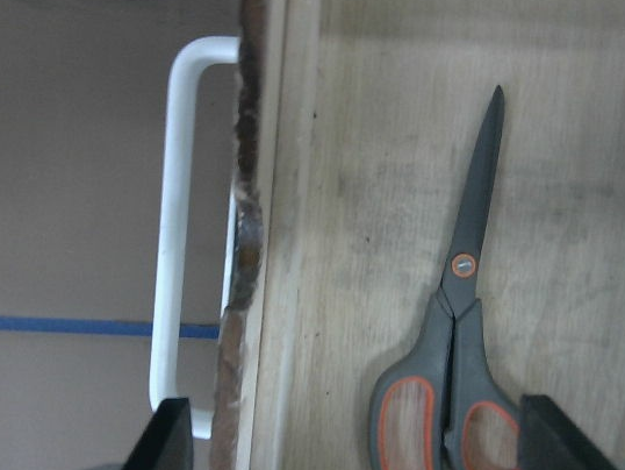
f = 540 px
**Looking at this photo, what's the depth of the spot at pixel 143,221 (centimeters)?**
36.3 cm.

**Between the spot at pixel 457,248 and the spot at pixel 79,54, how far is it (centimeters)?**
28.2 cm.

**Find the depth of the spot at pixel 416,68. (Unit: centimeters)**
24.4 cm.

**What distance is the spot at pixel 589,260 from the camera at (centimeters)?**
24.5 cm.

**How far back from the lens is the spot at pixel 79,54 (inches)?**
14.2 in.

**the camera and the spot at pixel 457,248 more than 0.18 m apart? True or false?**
True.

